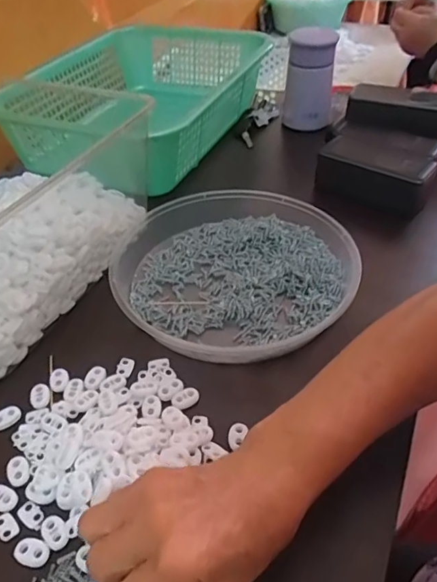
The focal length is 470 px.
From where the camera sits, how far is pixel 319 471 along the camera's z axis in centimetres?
25.4

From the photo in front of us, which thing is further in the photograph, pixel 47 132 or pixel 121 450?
pixel 47 132

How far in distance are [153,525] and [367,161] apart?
18.49 inches

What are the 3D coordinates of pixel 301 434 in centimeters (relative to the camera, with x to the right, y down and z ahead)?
(4.6, 8.0, 26.1)

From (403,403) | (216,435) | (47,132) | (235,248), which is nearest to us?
(403,403)

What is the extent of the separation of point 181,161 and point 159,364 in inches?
11.91

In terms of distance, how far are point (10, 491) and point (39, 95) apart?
0.444 m

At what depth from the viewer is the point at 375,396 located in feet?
0.907

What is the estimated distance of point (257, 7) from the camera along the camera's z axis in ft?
4.816

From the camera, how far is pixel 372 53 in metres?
1.315

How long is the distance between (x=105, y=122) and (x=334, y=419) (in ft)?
1.490

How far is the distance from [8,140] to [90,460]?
0.501m

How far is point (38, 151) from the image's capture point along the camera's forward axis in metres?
0.624

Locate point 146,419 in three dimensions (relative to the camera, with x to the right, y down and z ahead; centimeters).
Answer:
(-5.6, 9.9, 36.2)

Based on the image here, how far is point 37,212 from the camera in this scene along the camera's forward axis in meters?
0.484

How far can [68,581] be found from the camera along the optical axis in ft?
0.926

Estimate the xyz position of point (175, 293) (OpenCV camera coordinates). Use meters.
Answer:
(-0.044, 0.003, 0.476)

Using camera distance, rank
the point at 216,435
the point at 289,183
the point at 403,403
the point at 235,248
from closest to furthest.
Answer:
the point at 403,403
the point at 216,435
the point at 235,248
the point at 289,183

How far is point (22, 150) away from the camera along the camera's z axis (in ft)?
2.114

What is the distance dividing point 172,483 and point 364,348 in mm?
147

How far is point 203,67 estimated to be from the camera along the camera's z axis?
0.838 meters

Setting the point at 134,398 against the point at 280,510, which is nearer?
the point at 280,510
